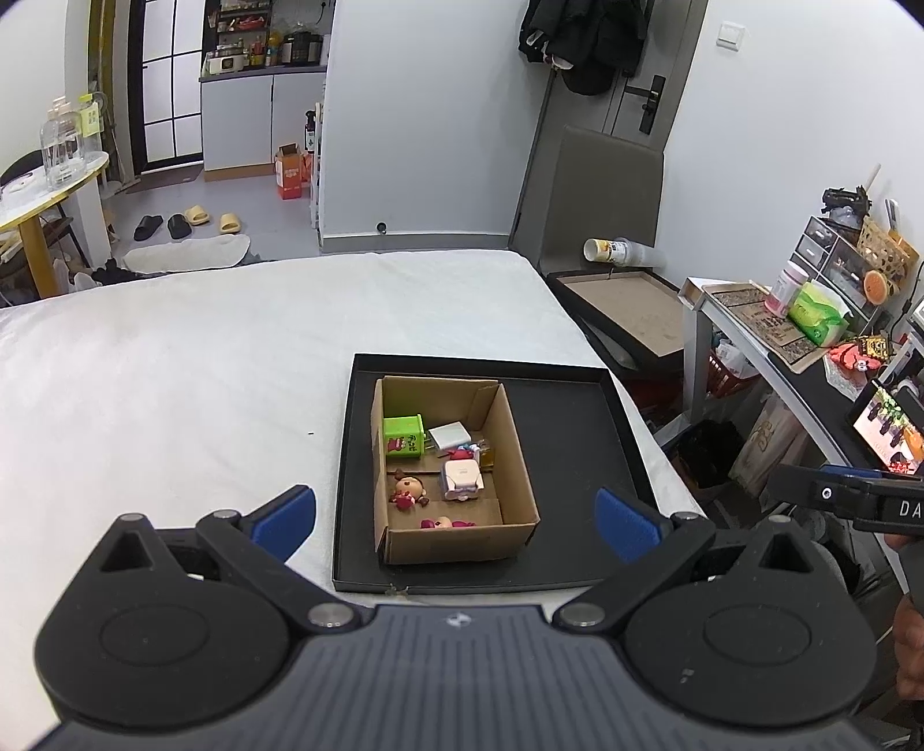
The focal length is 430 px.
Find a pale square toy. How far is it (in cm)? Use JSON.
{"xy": [461, 480], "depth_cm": 47.9}
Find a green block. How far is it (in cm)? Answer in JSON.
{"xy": [403, 438], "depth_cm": 49.9}
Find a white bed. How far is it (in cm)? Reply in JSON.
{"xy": [174, 376], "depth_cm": 57.4}
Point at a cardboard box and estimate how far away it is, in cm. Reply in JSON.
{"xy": [514, 463], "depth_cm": 47.1}
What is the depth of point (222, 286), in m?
0.764
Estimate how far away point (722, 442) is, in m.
0.909
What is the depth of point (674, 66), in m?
0.891
